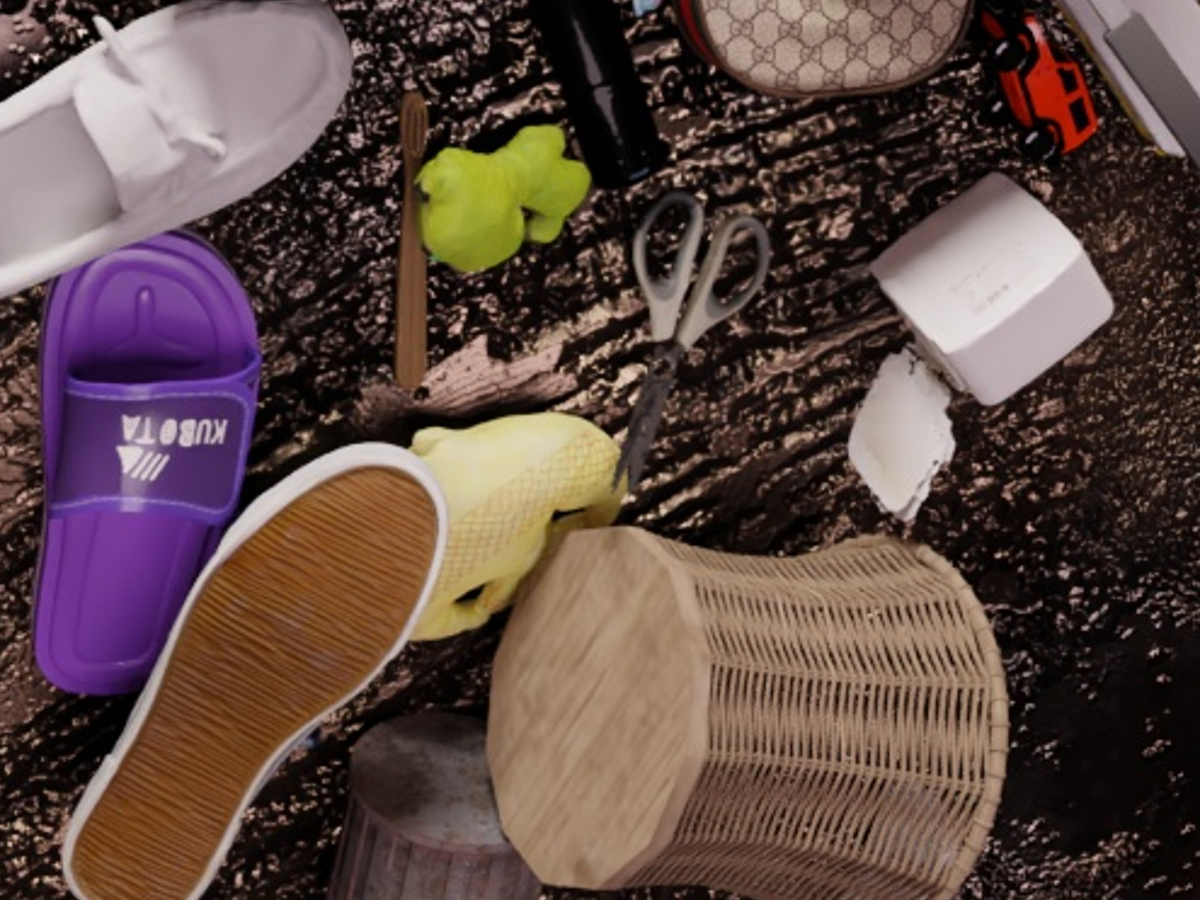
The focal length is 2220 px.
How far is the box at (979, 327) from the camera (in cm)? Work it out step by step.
Edges: (1078, 237), (852, 466)
True span across the line of sight ≈ 17.6 cm
Apparent span = sqrt((1078 - 852)^2 + (466 - 237)^2) = 322 px
Depth = focal length * true span / apparent span = 2220 * 17.6 / 322 = 121.3 cm
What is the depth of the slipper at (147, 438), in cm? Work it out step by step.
Edges: (150, 237), (138, 690)
True span across the line of sight ≈ 22.5 cm
Apparent span = sqrt((150 - 138)^2 + (690 - 237)^2) = 453 px
Depth = focal length * true span / apparent span = 2220 * 22.5 / 453 = 110.3 cm
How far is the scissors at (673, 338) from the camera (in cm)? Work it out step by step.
Edges: (702, 204), (620, 500)
True span across the line of sight ≈ 16.4 cm
Apparent span = sqrt((702 - 620)^2 + (500 - 204)^2) = 307 px
Depth = focal length * true span / apparent span = 2220 * 16.4 / 307 = 118.6 cm
